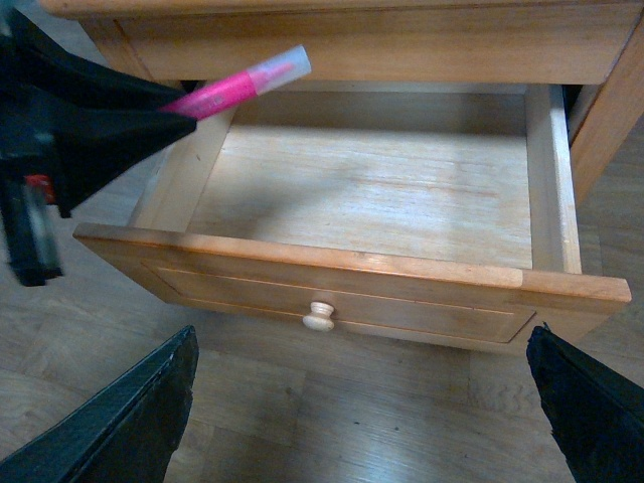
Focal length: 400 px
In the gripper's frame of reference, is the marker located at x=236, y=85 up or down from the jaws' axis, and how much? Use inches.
1.4 inches up
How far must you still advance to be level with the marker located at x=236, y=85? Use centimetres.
Approximately 16.8 centimetres
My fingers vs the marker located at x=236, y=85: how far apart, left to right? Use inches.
2.3 inches to the left
